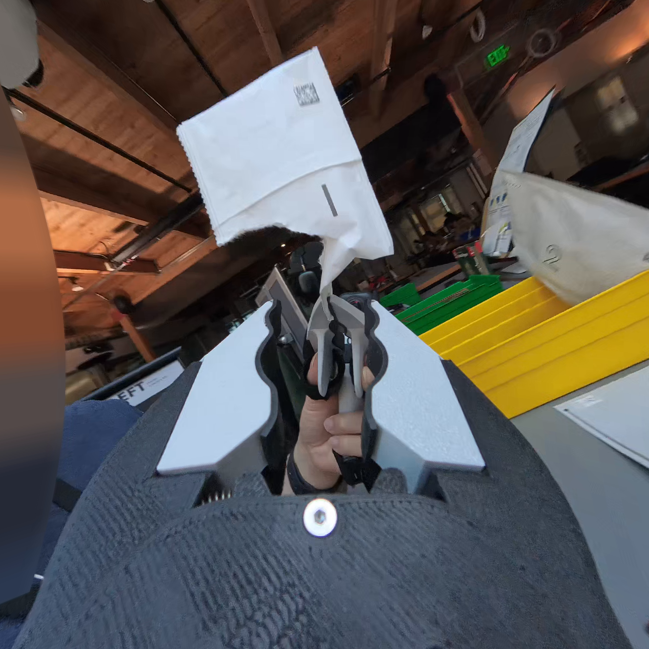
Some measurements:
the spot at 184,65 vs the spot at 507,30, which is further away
The spot at 507,30.
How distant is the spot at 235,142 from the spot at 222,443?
13.0 centimeters.
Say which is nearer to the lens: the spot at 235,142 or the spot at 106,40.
The spot at 235,142.
